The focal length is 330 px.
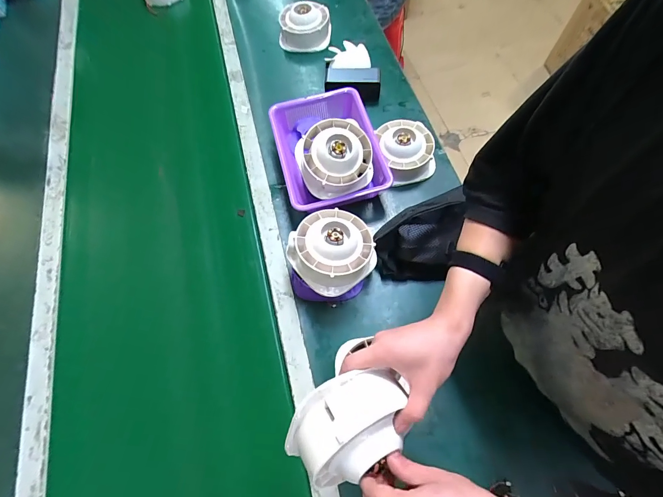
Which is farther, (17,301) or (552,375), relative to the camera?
(17,301)

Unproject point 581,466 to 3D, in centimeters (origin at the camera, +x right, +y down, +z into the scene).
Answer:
(35.4, 30.9, 46.9)

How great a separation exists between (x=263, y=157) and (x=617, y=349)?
0.688 m

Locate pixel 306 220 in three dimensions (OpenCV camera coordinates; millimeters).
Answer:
(-42, -47, 560)

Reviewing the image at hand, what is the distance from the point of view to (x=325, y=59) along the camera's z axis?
0.836m

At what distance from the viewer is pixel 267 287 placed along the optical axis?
2.077 ft

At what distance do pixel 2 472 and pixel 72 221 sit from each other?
0.450 metres

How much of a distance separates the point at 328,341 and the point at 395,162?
0.373 metres

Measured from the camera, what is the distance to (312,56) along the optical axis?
0.890 m

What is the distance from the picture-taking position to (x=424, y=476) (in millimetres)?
302

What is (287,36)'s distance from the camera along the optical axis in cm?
88.6

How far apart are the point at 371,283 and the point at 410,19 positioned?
1437mm

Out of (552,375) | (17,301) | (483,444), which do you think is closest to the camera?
(552,375)

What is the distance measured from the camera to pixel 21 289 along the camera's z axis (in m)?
0.651

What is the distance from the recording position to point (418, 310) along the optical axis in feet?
1.942

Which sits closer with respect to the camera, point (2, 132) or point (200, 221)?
point (200, 221)

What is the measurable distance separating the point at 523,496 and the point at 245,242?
2.036 feet

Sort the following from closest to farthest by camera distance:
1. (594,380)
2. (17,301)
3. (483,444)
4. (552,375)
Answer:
1. (594,380)
2. (552,375)
3. (483,444)
4. (17,301)

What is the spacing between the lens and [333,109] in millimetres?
746

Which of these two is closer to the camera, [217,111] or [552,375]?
[552,375]

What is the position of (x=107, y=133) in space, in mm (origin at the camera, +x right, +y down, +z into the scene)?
(-524, -268, 774)

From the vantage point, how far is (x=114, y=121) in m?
0.815

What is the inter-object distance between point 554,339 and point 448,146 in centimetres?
143.7
